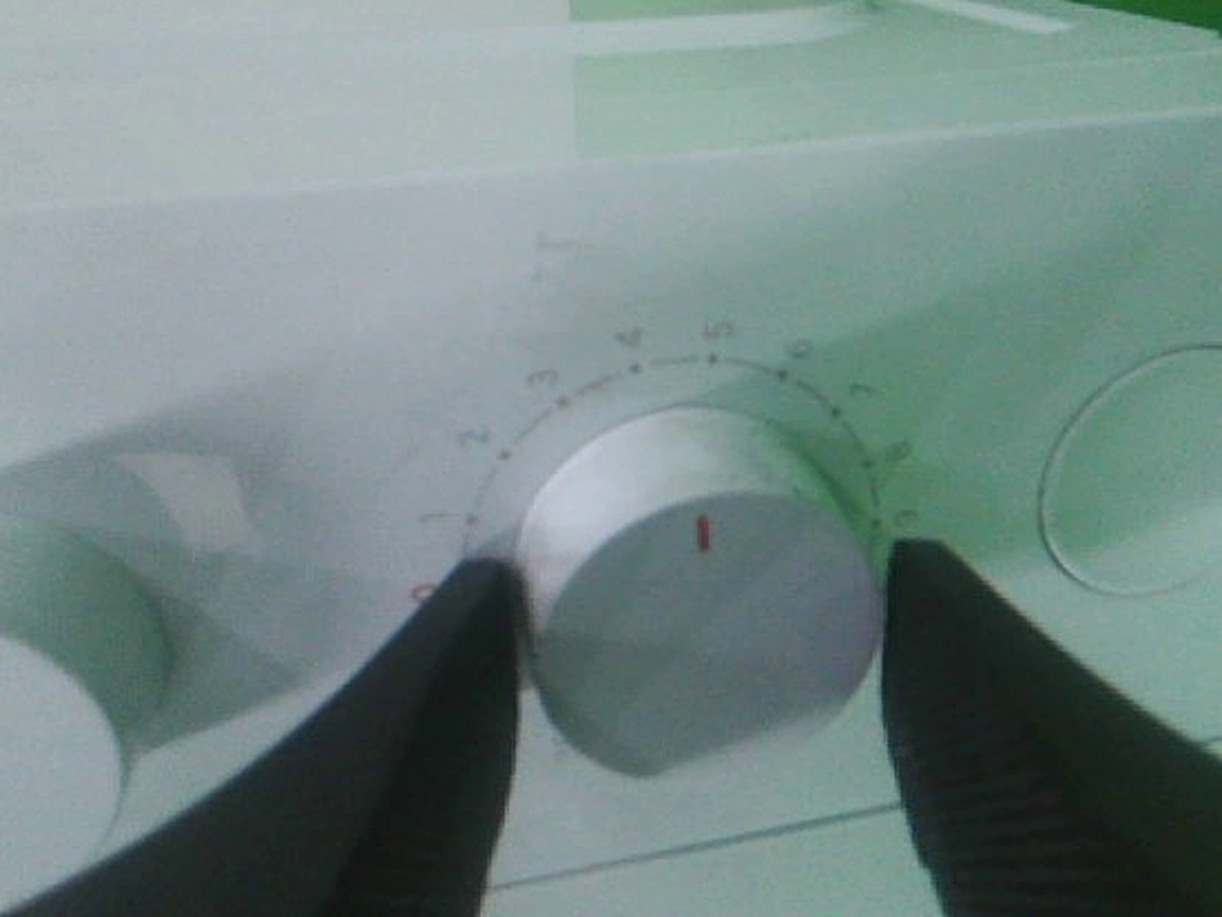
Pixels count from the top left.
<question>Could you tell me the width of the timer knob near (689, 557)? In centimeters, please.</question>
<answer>About 3.3 cm</answer>
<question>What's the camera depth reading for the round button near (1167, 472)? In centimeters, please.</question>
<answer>About 13.6 cm</answer>
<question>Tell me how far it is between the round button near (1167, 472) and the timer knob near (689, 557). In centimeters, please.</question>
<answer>About 6.5 cm</answer>
